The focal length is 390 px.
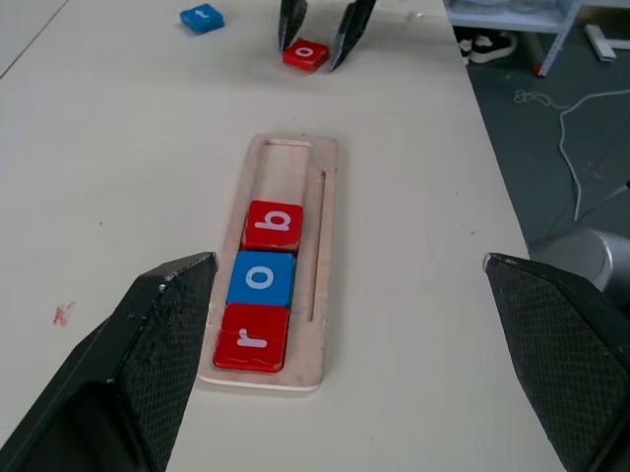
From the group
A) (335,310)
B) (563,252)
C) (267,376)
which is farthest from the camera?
(563,252)

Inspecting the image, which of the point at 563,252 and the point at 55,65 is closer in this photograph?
the point at 55,65

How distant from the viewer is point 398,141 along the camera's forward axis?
275mm

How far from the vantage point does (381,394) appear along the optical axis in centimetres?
17.5

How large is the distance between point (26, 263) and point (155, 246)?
0.219 ft

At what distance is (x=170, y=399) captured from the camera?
0.236 feet

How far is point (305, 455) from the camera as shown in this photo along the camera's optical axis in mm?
160

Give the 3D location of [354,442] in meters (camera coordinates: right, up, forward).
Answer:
(0.017, -0.087, 0.163)

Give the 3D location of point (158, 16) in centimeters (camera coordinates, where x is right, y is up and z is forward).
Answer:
(-14.5, 20.5, 35.5)

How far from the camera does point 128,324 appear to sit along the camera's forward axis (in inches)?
2.56

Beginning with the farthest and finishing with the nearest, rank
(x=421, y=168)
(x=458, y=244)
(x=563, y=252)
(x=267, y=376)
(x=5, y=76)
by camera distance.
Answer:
(x=563, y=252)
(x=5, y=76)
(x=421, y=168)
(x=458, y=244)
(x=267, y=376)

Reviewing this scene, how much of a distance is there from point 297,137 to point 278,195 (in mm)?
52

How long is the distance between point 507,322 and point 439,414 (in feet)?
0.321

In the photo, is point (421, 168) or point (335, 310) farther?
point (421, 168)

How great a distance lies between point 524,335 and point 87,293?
0.196 metres

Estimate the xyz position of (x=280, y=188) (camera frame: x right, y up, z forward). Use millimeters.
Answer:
(-22, 30, 240)

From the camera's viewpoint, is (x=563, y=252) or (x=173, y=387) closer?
(x=173, y=387)

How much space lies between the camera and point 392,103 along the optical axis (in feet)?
0.982

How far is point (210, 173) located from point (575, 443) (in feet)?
0.738

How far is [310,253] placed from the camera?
21.1cm

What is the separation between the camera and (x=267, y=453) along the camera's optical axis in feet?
0.523

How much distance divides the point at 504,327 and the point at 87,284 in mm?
194

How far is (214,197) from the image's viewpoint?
0.775 ft
